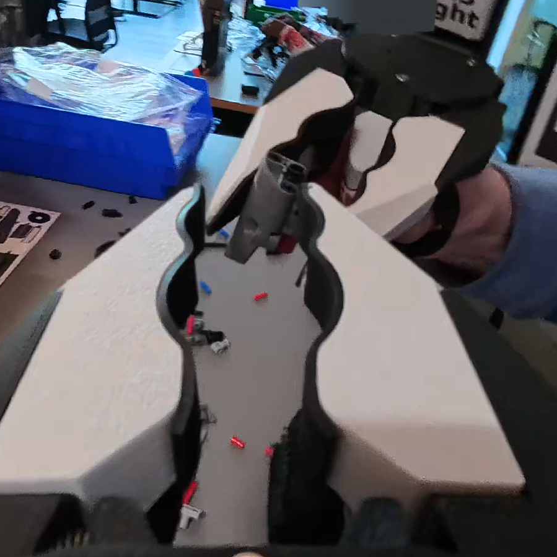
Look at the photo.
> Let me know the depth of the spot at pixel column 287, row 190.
15.8 cm
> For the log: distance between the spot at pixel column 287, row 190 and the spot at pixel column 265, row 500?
25.1 cm
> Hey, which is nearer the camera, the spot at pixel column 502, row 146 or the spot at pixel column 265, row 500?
The spot at pixel column 265, row 500
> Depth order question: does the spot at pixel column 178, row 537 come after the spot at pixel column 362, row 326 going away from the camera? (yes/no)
Yes
